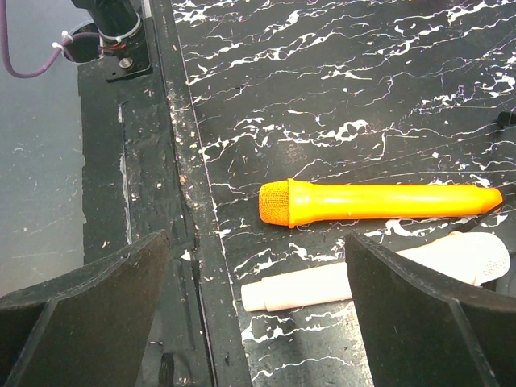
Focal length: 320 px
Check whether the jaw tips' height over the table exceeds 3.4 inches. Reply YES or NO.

YES

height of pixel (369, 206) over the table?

1.3 inches

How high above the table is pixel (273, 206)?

1.7 inches

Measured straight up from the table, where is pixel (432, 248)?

1.4 inches

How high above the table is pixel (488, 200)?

1.1 inches

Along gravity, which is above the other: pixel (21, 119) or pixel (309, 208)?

pixel (309, 208)

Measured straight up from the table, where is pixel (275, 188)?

1.7 inches

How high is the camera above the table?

12.8 inches

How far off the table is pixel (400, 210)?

1.1 inches

